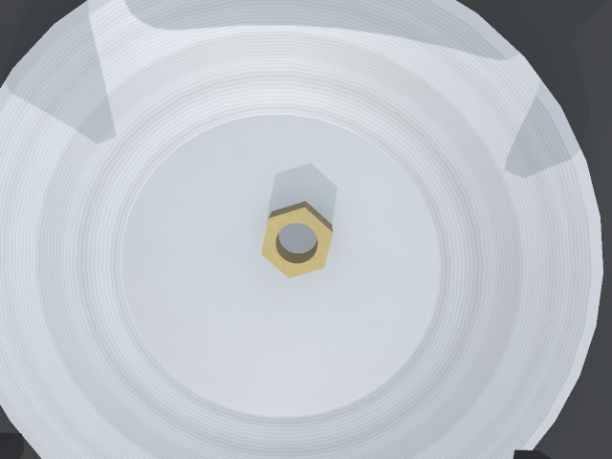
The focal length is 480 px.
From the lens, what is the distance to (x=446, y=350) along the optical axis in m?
0.156

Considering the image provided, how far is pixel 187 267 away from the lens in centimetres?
15.5

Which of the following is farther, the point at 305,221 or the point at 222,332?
the point at 222,332

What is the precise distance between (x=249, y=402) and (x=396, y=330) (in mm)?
56

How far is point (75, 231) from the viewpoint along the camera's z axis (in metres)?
0.148

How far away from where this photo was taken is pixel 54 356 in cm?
15.1

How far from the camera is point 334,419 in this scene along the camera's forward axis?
0.166 m

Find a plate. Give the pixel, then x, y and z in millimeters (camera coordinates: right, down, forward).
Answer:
[187,195], at (-37, -11, 150)

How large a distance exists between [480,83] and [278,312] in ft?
0.298

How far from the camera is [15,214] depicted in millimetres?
138

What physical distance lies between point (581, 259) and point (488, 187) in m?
0.031

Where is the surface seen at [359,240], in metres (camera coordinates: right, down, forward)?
(0.017, 0.003, 0.152)

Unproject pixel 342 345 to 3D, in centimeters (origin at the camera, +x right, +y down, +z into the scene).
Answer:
(1.2, 3.9, 16.1)

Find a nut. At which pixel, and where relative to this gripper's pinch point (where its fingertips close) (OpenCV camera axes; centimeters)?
[292,259], offset (0.4, -3.7, 4.5)

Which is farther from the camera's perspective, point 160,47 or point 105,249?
point 105,249

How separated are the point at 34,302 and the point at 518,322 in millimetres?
146

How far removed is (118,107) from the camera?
135mm

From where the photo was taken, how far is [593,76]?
0.142 meters
